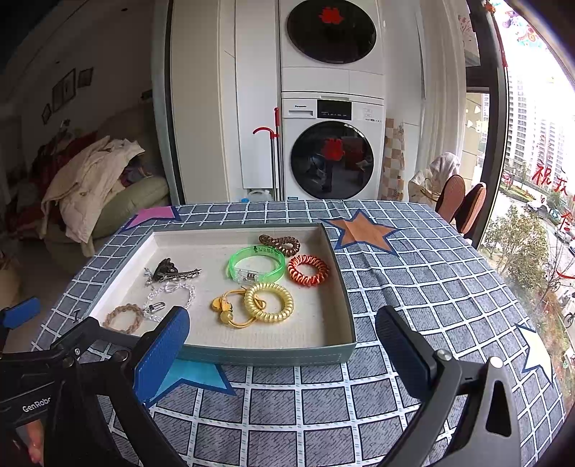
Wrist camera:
Q: What's the z-distance of the shallow grey-green tray at (x=273, y=354) from the camera? Reply in plain English.
A: The depth is 16.5 cm.
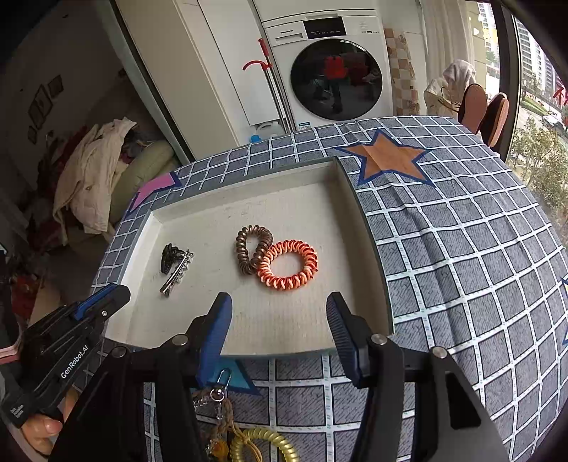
Q: What's the z-distance of the silver alligator hair clip at (x=176, y=273) from the camera? Reply in plain English.
A: The depth is 24.2 cm.
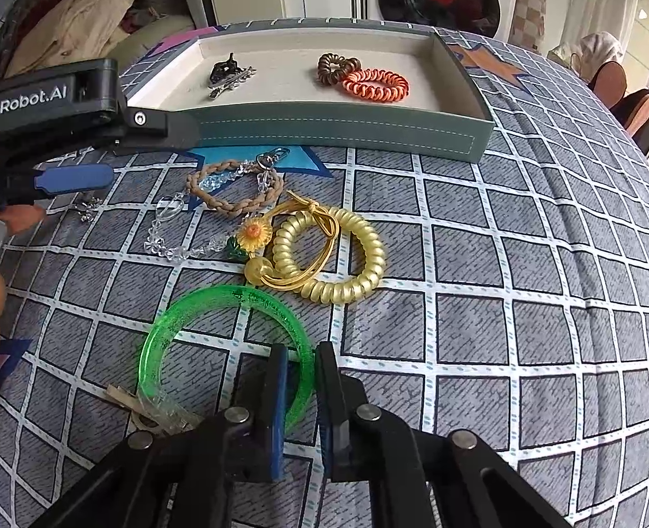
Q: What's the z-distance of the spot at (x=520, y=329) from the camera? Reply in plain English.
A: The depth is 13.4 cm.
